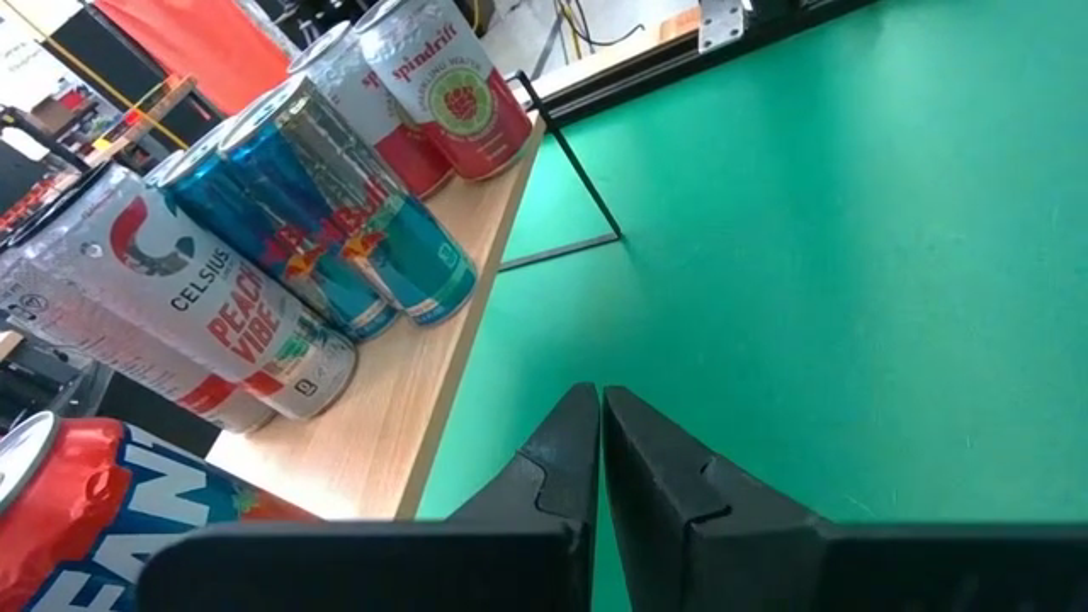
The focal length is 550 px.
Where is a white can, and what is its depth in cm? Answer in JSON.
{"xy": [119, 245], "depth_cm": 23.3}
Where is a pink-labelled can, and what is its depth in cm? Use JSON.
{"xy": [425, 53], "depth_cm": 33.5}
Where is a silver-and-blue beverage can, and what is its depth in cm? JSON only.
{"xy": [323, 186], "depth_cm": 24.9}
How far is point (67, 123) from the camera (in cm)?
375.8
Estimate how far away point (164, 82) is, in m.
3.90
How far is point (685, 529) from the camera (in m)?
0.06
